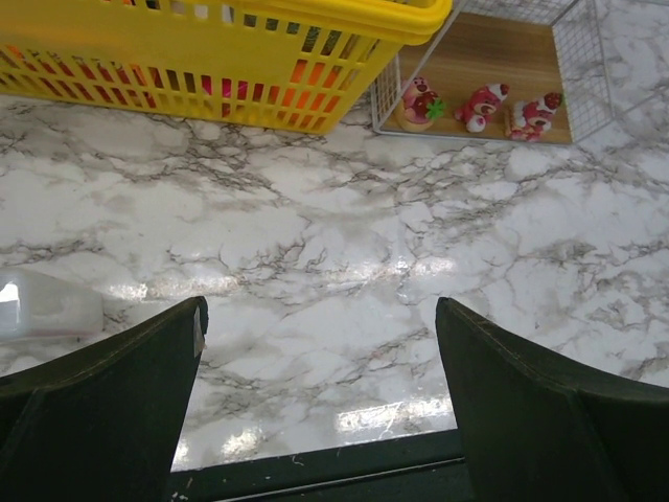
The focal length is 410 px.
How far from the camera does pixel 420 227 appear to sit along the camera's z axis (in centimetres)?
51.0

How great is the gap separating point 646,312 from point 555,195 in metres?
0.210

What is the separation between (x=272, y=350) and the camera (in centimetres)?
44.0

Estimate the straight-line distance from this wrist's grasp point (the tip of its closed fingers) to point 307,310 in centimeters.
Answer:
31.2

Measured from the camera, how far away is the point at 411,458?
457 millimetres

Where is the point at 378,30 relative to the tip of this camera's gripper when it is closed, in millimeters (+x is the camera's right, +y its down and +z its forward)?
(35, -173, 130)

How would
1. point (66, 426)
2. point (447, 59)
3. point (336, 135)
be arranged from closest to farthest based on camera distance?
1. point (66, 426)
2. point (336, 135)
3. point (447, 59)

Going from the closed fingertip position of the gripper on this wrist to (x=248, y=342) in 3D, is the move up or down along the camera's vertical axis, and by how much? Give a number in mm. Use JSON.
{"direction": "down", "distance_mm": 73}

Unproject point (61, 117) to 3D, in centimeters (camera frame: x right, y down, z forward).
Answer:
(-29.6, -14.8, 43.3)

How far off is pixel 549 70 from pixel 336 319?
1.583ft

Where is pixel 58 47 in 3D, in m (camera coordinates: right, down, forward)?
(-0.226, -0.169, 0.328)

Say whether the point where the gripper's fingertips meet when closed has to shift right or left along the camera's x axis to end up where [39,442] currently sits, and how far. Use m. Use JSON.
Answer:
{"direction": "left", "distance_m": 0.043}

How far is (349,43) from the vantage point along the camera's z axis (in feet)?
1.048

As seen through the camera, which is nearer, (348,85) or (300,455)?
(348,85)

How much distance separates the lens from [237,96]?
40.3 cm

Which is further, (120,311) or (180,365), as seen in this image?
(120,311)

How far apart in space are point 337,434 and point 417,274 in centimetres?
20.4

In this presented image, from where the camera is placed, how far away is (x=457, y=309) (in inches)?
5.04

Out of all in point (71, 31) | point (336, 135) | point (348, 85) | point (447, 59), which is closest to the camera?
point (71, 31)

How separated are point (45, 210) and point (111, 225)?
6.4cm

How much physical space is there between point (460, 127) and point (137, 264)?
0.426 metres

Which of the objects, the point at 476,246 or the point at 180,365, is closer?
the point at 180,365

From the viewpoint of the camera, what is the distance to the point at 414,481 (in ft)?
1.483

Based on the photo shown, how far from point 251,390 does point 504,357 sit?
1.247ft

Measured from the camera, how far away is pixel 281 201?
47.4 centimetres

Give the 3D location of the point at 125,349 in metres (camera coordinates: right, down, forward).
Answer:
(-0.050, 0.022, 0.096)

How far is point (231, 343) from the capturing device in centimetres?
43.2
